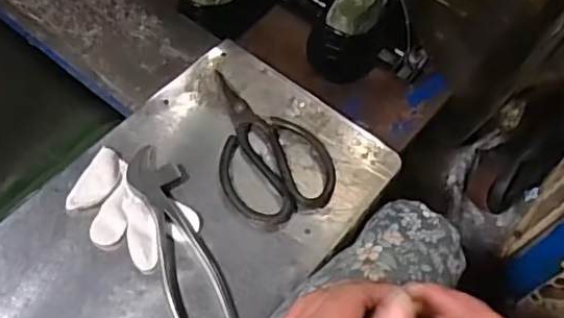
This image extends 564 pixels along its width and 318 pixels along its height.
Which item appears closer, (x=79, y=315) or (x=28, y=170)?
(x=79, y=315)

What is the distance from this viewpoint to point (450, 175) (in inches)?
41.16

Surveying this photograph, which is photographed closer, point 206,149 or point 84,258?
point 84,258

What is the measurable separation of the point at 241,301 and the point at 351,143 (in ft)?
0.61

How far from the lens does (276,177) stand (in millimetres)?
539

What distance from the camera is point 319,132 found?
576 millimetres

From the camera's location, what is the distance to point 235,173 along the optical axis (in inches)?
21.39

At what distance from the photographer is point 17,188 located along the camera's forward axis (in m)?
0.53

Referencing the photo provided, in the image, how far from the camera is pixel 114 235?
50.1cm

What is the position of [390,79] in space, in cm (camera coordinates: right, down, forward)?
(12.7, -9.4, 71.7)

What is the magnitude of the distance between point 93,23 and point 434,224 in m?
0.41

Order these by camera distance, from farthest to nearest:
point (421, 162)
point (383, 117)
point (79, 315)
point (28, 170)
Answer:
point (421, 162) → point (383, 117) → point (28, 170) → point (79, 315)

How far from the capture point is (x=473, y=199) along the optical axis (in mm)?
1042

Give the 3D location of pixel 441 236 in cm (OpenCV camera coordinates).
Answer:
(13.1, 6.3, 51.3)

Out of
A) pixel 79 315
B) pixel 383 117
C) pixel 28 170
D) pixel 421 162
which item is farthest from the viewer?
pixel 421 162

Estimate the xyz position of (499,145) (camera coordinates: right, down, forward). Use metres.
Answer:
(0.367, -0.024, 1.052)

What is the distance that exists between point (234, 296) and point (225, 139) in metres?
0.15

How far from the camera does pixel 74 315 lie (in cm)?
46.9

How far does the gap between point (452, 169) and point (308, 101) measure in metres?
0.54

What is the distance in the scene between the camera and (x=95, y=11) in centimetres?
64.0

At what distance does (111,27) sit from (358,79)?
0.29 meters

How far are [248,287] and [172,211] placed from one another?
0.09 meters
